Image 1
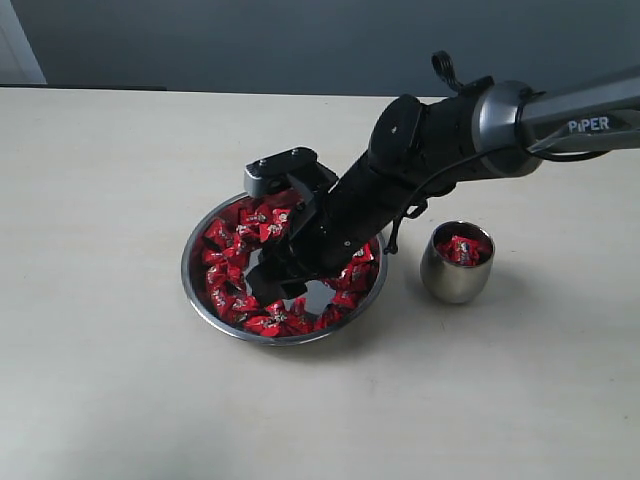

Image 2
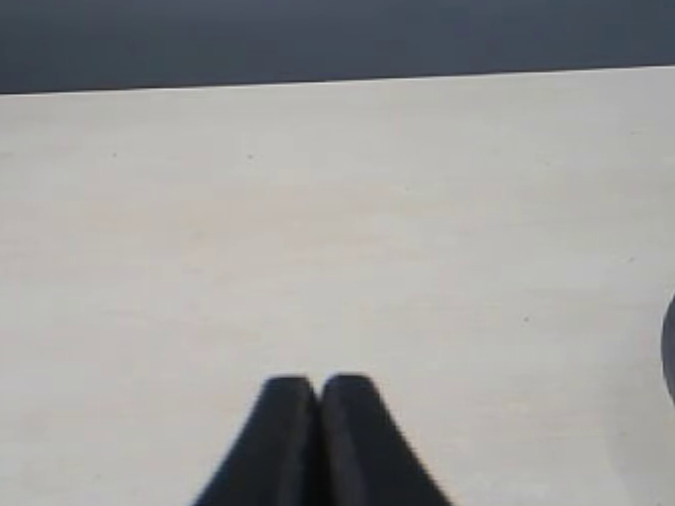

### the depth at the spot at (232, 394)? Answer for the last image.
426 mm

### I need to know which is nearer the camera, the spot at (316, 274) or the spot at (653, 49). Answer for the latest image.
the spot at (316, 274)

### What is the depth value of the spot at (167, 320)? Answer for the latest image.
470 mm

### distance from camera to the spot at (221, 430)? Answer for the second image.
407 mm

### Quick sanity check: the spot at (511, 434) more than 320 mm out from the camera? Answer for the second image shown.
yes

